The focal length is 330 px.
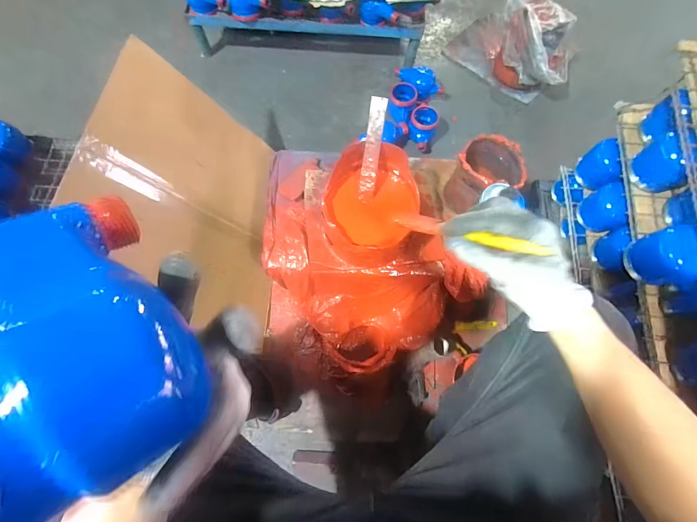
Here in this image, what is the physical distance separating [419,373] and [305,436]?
294mm

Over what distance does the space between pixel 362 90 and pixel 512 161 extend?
704 millimetres

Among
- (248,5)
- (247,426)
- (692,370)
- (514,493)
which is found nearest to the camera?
(514,493)

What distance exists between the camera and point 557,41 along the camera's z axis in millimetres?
932

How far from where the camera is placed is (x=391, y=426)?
751 mm

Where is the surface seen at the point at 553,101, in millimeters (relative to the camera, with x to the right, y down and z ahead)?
(681, -528, 1097)

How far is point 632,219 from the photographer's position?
0.58 meters

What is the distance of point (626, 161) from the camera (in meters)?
0.61

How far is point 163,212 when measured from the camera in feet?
2.04

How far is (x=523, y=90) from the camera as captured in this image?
1098mm

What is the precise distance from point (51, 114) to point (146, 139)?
722 mm

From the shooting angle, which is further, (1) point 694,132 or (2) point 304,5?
(2) point 304,5

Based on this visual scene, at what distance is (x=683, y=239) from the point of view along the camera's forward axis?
1.569 ft

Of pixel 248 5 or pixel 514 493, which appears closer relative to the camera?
pixel 514 493

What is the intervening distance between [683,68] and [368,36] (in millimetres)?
778

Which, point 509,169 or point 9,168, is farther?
point 9,168

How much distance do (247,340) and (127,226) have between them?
113mm

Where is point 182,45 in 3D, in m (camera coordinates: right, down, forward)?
(-0.553, -0.717, 1.099)

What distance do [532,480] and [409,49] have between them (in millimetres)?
1144

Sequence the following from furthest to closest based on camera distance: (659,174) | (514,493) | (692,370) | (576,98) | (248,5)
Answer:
(576,98) > (248,5) > (659,174) > (692,370) > (514,493)

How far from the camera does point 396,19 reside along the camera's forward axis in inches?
37.08

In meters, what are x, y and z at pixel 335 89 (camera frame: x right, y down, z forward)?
(-0.044, -0.605, 1.168)

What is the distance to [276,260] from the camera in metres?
0.62
